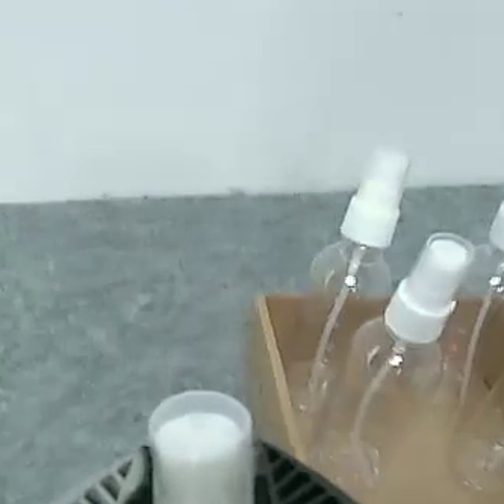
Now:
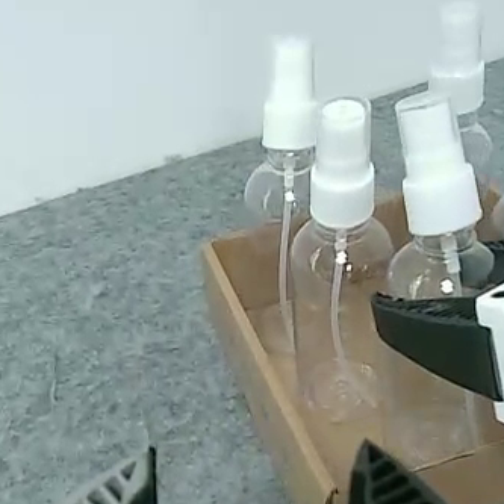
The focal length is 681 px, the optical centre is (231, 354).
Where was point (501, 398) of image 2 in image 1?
moved
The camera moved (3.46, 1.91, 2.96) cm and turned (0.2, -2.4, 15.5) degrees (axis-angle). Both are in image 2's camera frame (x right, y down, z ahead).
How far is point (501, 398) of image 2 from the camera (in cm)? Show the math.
In image 1: it moved, so can't triangulate
Depth ≈ 19.2 cm
